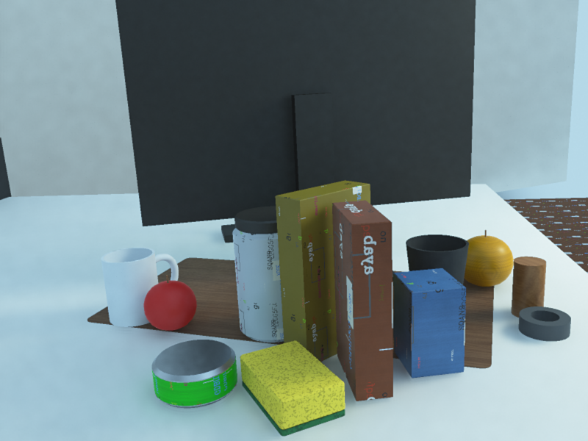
The mug at (131, 282) lies at roughly 72.6 centimetres from the camera.
From the box at (364, 298) to the mug at (131, 282) it is 34.2 centimetres.
From the viewpoint of this photo, the box at (364, 298) is 51.9 centimetres away.
Checking the sponge at (292, 387) against the monitor at (295, 101), the one with less depth is the sponge.
distance from the surface at (303, 228) to the sponge at (292, 387) is roughly 15.7 centimetres
The estimated depth of the surface at (325, 358) from the camera is 62.6 centimetres.
